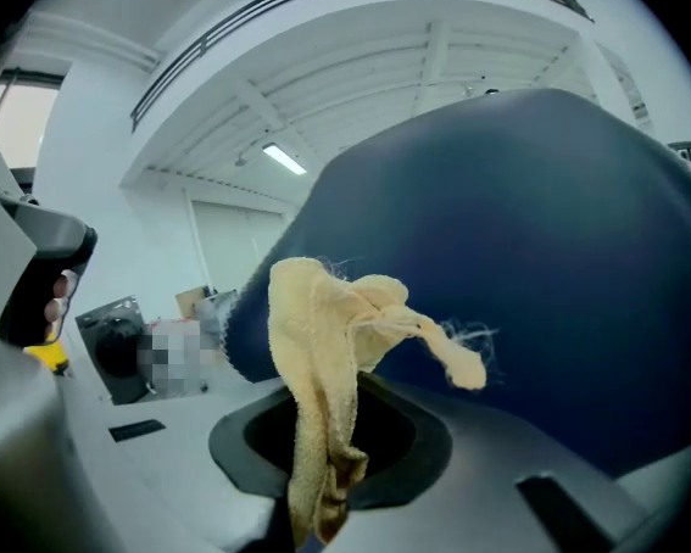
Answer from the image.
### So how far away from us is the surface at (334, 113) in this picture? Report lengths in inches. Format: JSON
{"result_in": 82.0}

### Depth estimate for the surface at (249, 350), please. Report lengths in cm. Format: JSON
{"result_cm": 16.5}

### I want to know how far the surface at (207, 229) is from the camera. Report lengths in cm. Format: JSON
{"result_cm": 284.5}

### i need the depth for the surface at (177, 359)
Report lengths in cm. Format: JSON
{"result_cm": 107.9}

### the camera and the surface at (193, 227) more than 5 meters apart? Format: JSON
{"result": false}

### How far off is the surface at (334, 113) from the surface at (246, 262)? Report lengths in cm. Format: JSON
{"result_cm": 335.7}

